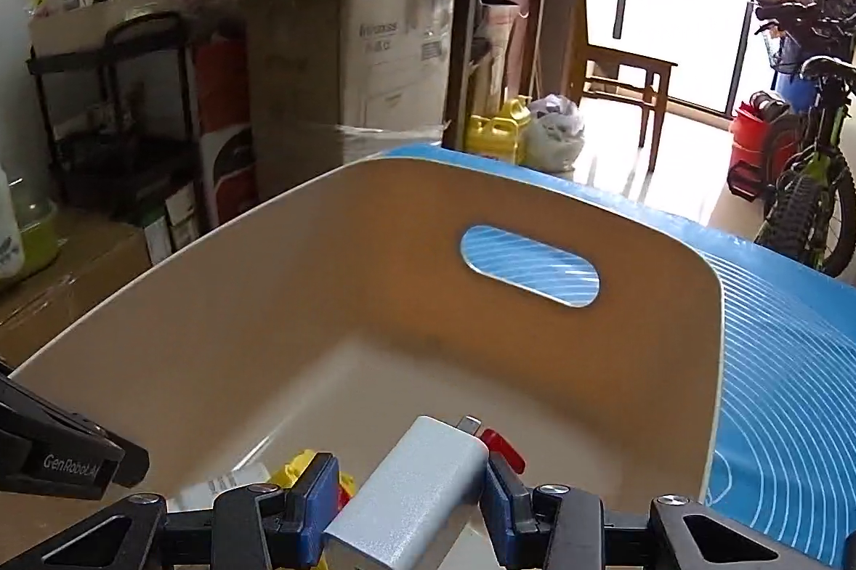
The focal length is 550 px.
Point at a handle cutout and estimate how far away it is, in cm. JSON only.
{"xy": [515, 260], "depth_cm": 43.2}
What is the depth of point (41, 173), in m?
0.95
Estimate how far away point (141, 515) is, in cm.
8.0
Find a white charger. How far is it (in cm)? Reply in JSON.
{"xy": [390, 538], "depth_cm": 10.5}
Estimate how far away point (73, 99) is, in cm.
94.5
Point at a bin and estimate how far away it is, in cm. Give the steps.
Position in the image: (333, 315)
Opposite edges: (364, 478), (376, 159)
Size in pixels = √((376 − 364)² + (478 − 159)²) = 319 px
True size ≈ 16.8 cm
Depth = focal length × true size ÷ size in pixels = 550 × 16.8 ÷ 319 = 29.0 cm
